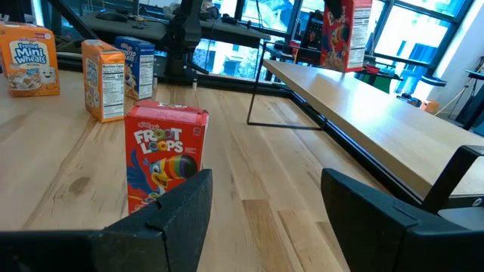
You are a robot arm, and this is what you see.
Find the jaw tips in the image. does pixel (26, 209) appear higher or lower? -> Pixel (26, 209) is lower in the image.
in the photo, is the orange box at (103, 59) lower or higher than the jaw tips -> In the photo, the orange box at (103, 59) appears higher than the jaw tips.
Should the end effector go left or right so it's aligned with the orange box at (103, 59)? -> I'm going with left.
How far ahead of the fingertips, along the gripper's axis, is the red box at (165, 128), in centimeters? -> 11.9cm from the fingertips.
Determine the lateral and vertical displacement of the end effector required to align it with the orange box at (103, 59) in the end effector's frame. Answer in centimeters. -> Move the gripper 23.7cm to the left and 3.4cm up.
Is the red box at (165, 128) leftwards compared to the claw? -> yes
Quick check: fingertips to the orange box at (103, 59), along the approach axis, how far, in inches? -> 12.0in along the approach axis.
